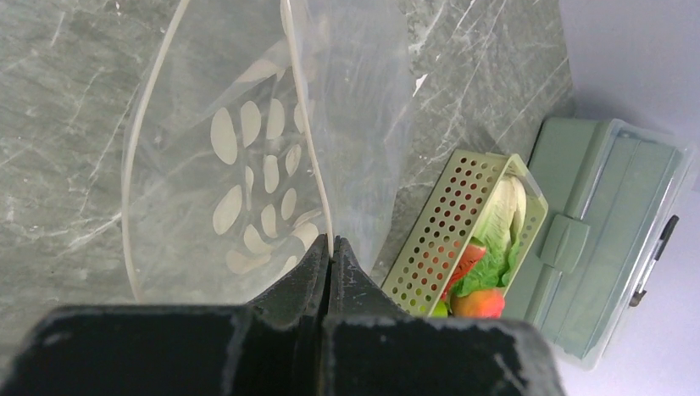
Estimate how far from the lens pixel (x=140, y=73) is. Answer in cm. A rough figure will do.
24 cm
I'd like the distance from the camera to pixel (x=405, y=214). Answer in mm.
477 mm
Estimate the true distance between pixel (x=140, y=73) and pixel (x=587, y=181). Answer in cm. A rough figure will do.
63 cm
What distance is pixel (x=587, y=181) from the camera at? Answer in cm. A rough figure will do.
59 cm
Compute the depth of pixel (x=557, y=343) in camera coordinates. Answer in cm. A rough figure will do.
65 cm
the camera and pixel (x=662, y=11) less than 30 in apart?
yes
